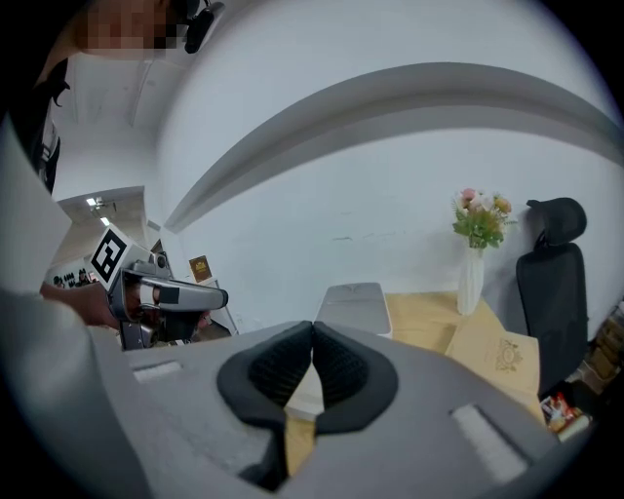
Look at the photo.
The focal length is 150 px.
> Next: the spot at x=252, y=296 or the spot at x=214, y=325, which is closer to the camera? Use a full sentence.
Looking at the spot at x=252, y=296 and the spot at x=214, y=325, what sits nearer the lens is the spot at x=252, y=296.
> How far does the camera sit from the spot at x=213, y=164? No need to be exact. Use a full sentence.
In this image, the depth of the spot at x=213, y=164 is roughly 27 inches.
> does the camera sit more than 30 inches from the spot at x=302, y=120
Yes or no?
no
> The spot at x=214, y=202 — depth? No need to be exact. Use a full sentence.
The z-distance from the camera to the spot at x=214, y=202 is 40 inches.
